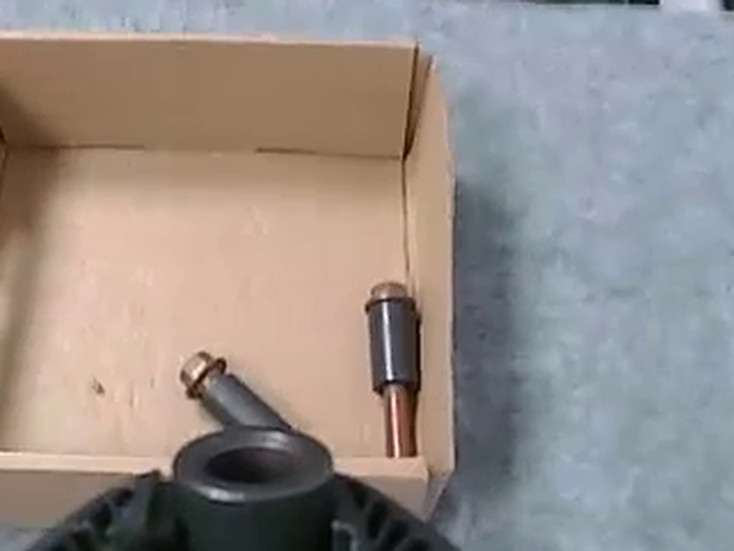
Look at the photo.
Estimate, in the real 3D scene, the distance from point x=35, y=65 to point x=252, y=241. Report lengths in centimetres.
10.9 centimetres.
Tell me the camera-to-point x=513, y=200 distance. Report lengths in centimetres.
42.8 centimetres.
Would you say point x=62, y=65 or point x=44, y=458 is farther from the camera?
Point x=62, y=65.
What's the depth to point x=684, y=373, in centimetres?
39.0 centimetres.
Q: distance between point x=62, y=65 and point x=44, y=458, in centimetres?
16.3 centimetres.
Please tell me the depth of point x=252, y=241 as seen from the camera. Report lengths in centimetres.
41.2 centimetres.
